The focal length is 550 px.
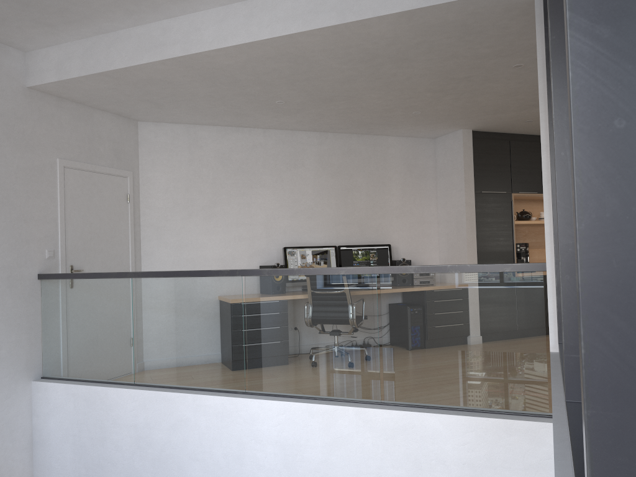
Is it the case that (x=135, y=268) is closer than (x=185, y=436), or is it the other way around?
(x=185, y=436)

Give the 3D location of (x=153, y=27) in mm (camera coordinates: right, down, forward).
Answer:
(-1259, -1610, 4206)

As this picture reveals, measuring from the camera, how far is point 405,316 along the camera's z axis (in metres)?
3.53

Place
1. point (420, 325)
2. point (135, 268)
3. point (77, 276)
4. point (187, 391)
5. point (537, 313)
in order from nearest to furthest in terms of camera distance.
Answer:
point (537, 313) < point (420, 325) < point (187, 391) < point (77, 276) < point (135, 268)

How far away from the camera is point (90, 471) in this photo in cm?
439

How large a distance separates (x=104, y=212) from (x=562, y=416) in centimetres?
473

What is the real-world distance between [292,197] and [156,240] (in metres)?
1.67

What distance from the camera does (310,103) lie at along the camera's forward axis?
552 cm

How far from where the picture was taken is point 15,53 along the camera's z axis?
4.63m

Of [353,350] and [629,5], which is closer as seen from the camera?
[629,5]

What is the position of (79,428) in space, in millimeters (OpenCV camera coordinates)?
(-1919, 1529, 4437)

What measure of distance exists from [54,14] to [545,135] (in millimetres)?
3496

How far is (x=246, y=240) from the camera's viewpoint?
21.1 ft

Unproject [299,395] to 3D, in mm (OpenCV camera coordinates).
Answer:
(-131, 1090, 3812)

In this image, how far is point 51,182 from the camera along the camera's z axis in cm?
492

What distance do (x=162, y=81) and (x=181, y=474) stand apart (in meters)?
3.15

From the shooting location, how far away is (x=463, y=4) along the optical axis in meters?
3.39

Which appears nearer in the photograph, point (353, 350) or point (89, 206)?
point (353, 350)

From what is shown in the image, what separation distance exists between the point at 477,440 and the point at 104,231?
13.1 feet

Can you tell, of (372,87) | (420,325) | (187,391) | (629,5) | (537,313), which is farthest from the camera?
(372,87)

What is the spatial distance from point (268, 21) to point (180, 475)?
333 cm

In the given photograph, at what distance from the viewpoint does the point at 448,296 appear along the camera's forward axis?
3432mm

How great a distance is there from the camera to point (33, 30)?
4.28m
